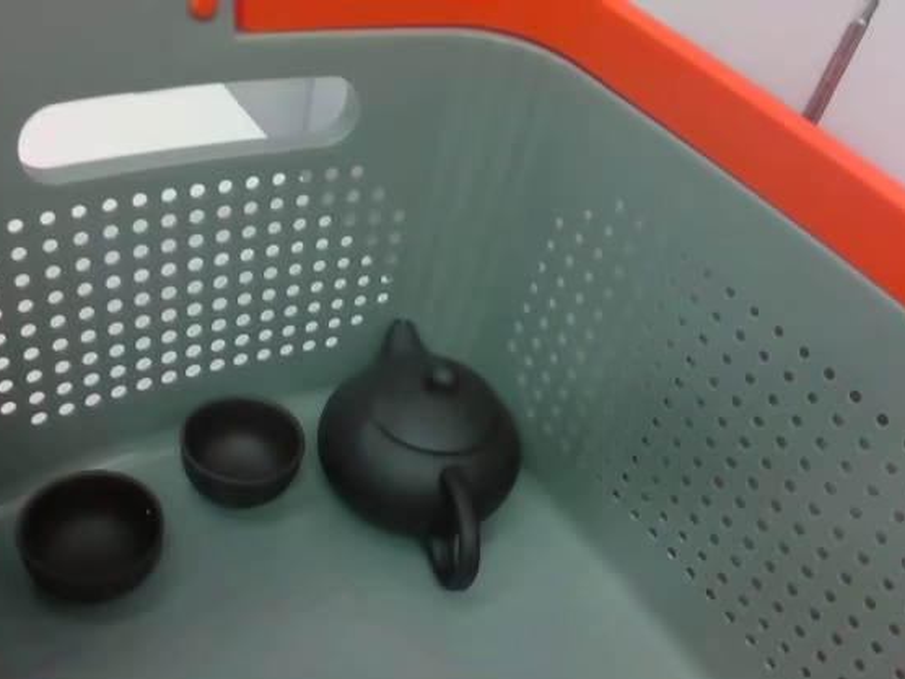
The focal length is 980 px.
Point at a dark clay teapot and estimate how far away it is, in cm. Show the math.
Position in the image: (417, 438)
Endpoints: (346, 381), (494, 509)
Size in pixels = √((494 − 346)² + (509 − 381)²) = 196 px
True size ≈ 8.1 cm
Depth = focal length × true size ÷ size in pixels = 980 × 8.1 ÷ 196 = 40.5 cm
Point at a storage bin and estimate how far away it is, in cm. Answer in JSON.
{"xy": [689, 609], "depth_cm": 38.0}
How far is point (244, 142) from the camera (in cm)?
34.2
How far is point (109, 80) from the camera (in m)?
0.287
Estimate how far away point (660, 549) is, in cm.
38.5
